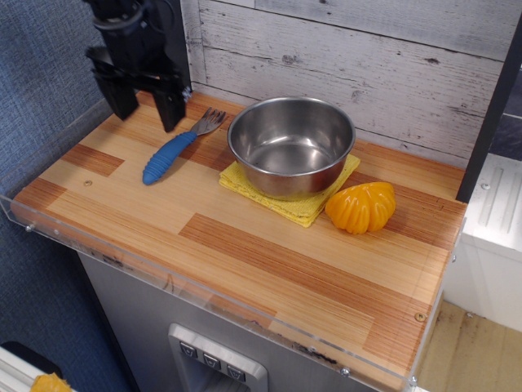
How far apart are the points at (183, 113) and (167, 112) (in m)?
0.032
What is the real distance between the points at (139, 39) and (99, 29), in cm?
3.2
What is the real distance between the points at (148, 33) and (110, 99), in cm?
8.1
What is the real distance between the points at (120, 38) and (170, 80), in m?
0.053
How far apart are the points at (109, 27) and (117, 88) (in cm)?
8.6
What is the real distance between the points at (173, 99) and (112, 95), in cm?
6.7
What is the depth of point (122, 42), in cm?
40.1
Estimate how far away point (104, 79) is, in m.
0.448
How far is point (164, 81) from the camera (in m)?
0.428
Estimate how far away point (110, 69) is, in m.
0.453
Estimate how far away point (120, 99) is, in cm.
47.2
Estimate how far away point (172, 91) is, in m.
0.429
